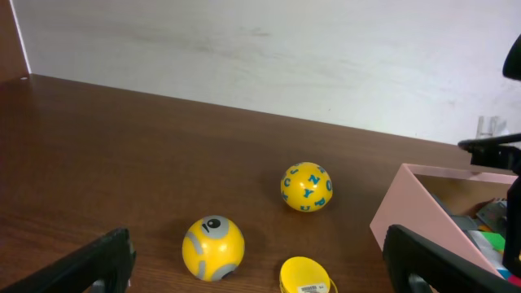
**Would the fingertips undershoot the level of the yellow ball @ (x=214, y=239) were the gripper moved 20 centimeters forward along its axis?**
No

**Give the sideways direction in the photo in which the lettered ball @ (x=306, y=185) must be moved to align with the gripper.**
left

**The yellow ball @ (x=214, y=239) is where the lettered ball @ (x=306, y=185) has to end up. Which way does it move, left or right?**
left

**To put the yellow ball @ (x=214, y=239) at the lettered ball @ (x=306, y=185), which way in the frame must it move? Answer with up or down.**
up

